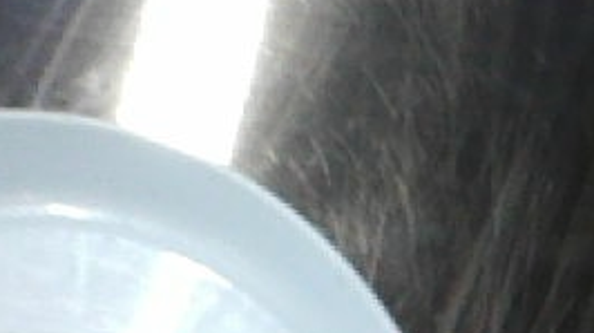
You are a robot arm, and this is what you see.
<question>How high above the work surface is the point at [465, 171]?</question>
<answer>It's 0.0 inches up.</answer>
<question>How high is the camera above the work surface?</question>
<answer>The camera is at 7.5 inches.</answer>
